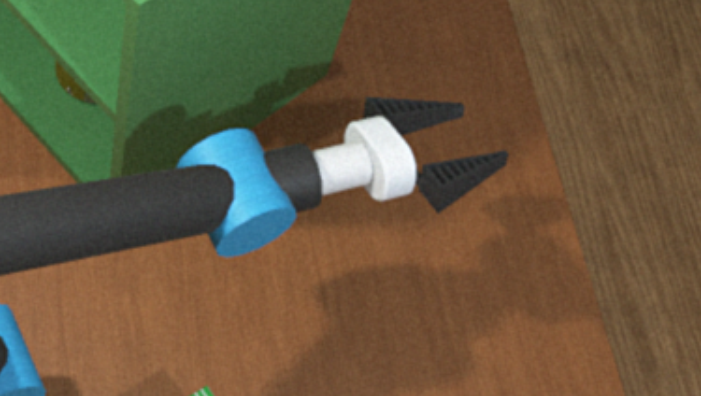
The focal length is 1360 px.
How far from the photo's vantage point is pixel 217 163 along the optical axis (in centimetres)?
115.7

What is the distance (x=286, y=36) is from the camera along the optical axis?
4.483 ft

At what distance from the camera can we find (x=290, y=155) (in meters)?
1.187

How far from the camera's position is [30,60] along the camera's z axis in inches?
57.81

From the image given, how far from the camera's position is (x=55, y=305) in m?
1.361

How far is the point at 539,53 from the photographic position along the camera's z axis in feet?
8.672

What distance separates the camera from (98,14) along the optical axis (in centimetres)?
128.6

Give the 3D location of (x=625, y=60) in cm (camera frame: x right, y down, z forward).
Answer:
(53.1, -26.7, 267.5)

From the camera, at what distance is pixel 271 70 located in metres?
1.408

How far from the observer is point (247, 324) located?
1393 millimetres
